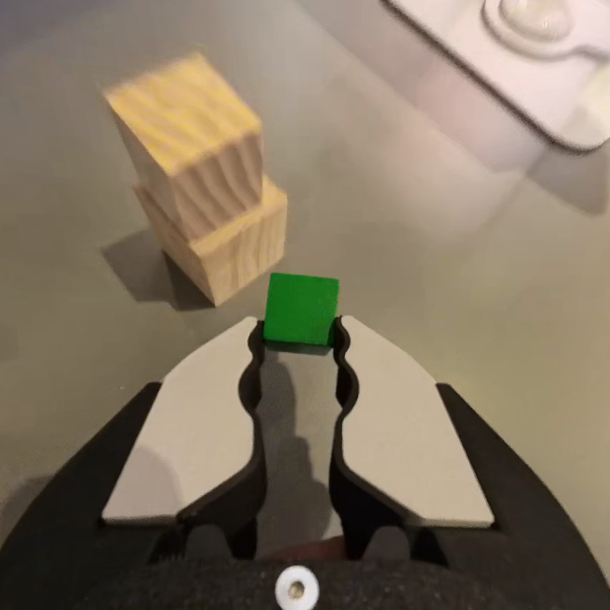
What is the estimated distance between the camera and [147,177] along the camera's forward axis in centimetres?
14.6

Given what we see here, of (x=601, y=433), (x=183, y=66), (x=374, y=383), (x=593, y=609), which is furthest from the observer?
(x=601, y=433)

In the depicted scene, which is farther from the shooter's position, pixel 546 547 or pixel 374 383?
pixel 374 383

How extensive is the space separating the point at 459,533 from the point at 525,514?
0.044ft

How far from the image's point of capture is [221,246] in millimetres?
157

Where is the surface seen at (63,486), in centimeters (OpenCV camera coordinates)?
(-4.6, 3.5, 6.2)

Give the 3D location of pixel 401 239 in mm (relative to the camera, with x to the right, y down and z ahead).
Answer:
(61, -39, 230)

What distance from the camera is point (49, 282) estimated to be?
7.59 inches

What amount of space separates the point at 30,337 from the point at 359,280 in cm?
18.1

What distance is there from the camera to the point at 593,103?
29.5cm

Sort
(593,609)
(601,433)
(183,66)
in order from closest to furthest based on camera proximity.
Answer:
(593,609)
(183,66)
(601,433)

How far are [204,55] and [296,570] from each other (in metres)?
0.32

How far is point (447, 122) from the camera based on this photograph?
0.28 meters

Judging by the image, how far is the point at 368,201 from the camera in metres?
0.24

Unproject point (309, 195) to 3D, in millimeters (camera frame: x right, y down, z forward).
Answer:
(2, -68, 236)

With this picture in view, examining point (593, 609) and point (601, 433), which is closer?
point (593, 609)

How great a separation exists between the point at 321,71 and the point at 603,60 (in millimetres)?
236

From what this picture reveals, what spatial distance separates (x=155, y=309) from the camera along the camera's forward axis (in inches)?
7.62

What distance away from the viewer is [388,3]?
1.058ft

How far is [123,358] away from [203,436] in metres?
0.13

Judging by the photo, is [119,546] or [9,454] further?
[9,454]

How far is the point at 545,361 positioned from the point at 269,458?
169 millimetres

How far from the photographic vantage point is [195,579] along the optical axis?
0.148 feet
